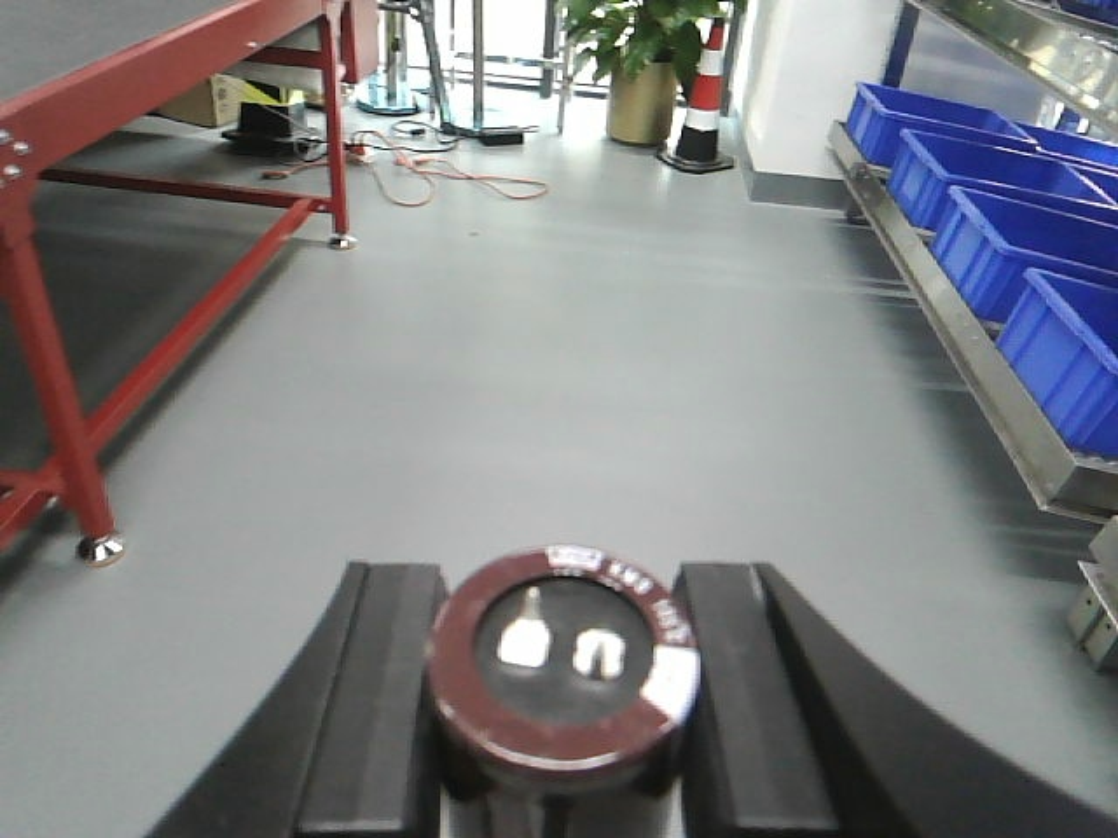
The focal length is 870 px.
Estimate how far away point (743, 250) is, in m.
2.758
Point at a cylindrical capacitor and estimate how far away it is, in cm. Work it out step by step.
Location: (565, 655)
Edge pixels: (432, 691), (696, 691)
Size in pixels = 696 − 432 = 264 px
Real size ≈ 3.0 cm
Depth = focal length × real size / size in pixels = 870 × 3.0 / 264 = 9.9 cm
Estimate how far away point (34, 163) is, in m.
1.203
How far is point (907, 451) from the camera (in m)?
1.944
